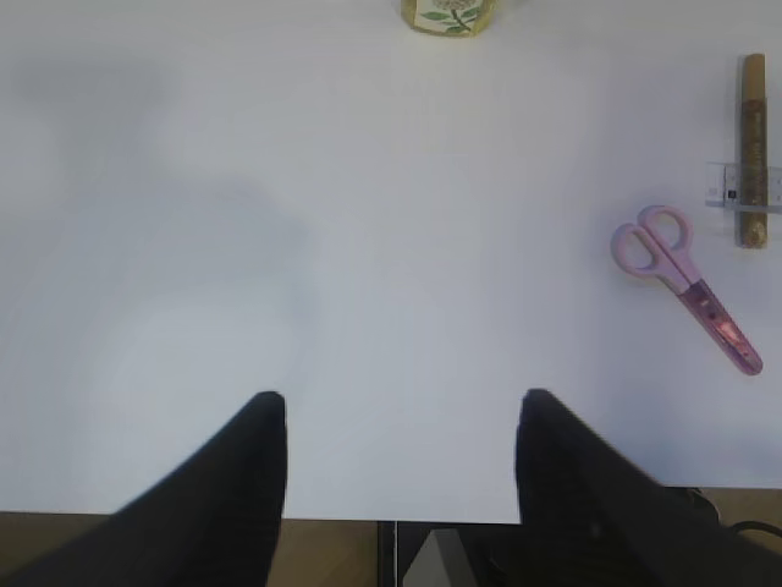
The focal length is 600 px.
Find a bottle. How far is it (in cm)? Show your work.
Pixel: (438, 17)
Endpoints: (403, 18), (490, 18)
Size in the image = 490 − 403 = 87 px
True size ≈ 5.7 cm
Distance = focal length × true size / size in the image = 600 × 5.7 / 87 = 39.3 cm
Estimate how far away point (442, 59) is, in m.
0.404
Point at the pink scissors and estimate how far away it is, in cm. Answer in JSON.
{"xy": [672, 265], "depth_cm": 39.2}
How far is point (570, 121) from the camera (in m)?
0.402
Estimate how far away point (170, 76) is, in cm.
39.6
